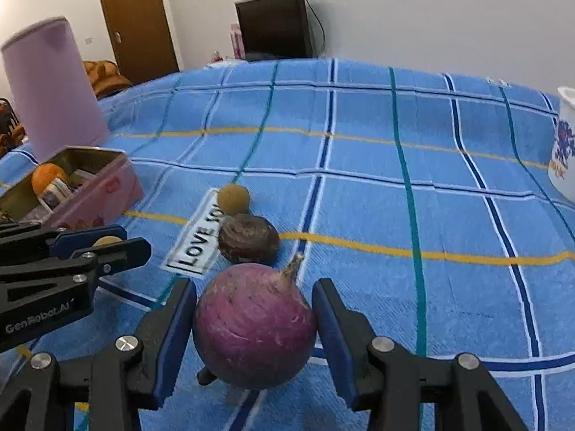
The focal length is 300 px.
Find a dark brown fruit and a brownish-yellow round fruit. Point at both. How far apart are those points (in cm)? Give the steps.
Dark brown fruit: at (247, 238), depth ≈ 18.6 cm
Brownish-yellow round fruit: at (233, 198), depth ≈ 23.2 cm
Gap in the image plane ≈ 2.8 cm
Depth gap = 23.2 − 18.6 = 4.6 cm
Straight-line distance = √(gap in the image plane² + depth gap²) = √(2.8² + 4.6²) = 5.4 cm
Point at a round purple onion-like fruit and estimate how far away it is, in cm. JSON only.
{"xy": [255, 327], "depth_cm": 9.3}
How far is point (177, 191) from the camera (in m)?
0.281
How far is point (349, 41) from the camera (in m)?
1.457
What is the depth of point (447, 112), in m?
0.285
